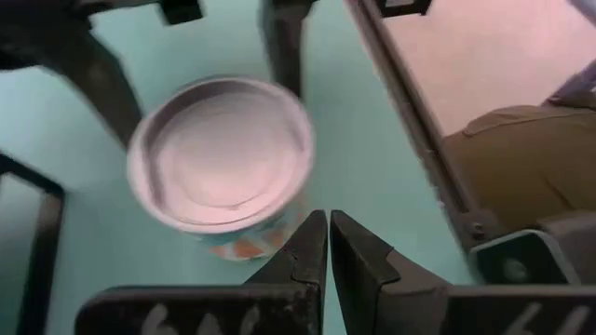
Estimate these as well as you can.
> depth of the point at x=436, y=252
about 14.6 cm
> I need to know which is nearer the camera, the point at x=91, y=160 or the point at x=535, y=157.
the point at x=91, y=160
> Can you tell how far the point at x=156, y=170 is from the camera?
about 10.3 cm
